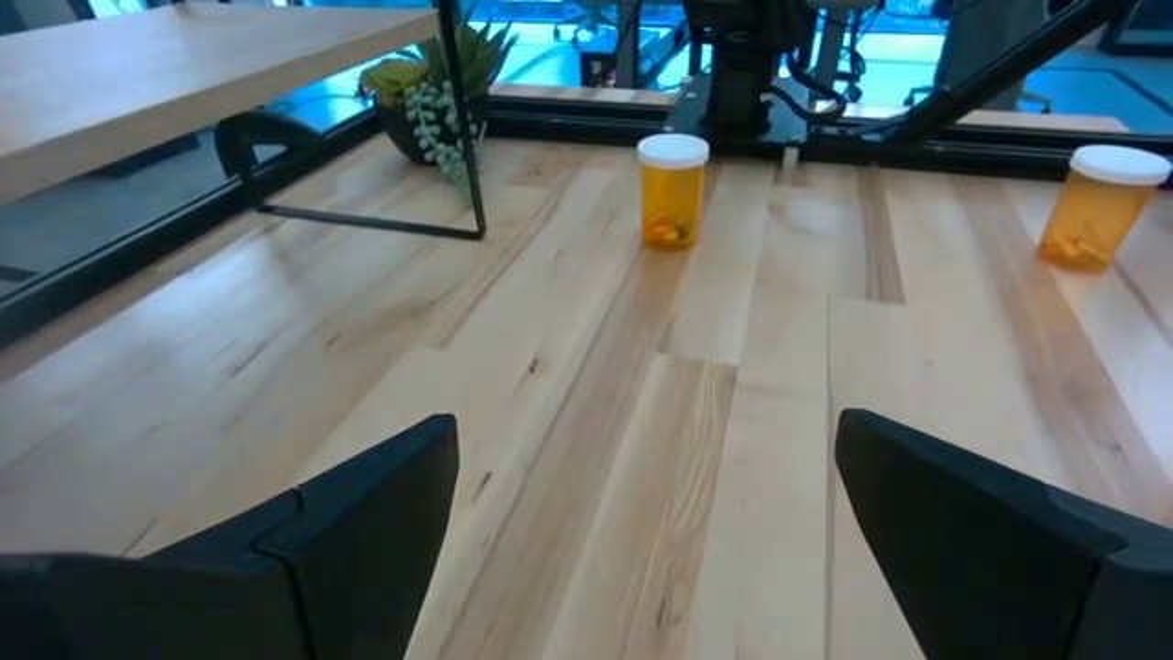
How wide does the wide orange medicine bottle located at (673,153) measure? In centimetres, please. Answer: 3.9 centimetres.
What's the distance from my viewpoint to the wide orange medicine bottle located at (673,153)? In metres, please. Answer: 0.372 metres.
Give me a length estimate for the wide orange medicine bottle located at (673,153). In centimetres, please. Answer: 7.3 centimetres.
